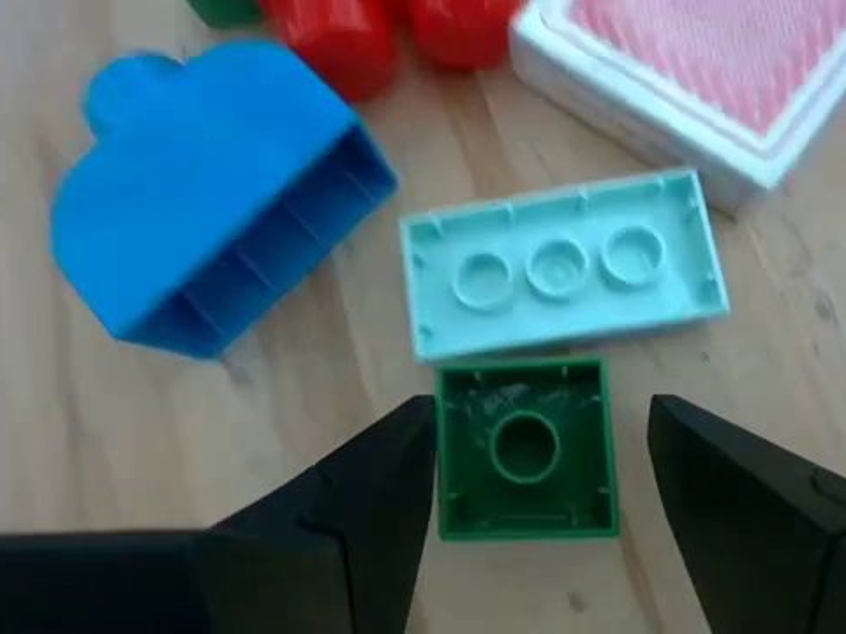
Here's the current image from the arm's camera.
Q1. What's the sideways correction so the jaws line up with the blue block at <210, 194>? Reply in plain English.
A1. Estimate: 6.4cm to the left.

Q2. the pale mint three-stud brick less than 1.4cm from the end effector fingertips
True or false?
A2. False

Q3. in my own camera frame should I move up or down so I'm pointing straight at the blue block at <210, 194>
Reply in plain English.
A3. In the picture, up.

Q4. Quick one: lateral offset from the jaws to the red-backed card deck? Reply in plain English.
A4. Roughly 3.8cm to the right.

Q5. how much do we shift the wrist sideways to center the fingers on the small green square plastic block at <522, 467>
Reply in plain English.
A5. For the small green square plastic block at <522, 467>: 0.4cm to the left.

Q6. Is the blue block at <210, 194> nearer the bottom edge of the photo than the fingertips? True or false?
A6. False.

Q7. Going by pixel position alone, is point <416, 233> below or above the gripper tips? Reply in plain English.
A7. Point <416, 233> appears above the gripper tips in the photo.

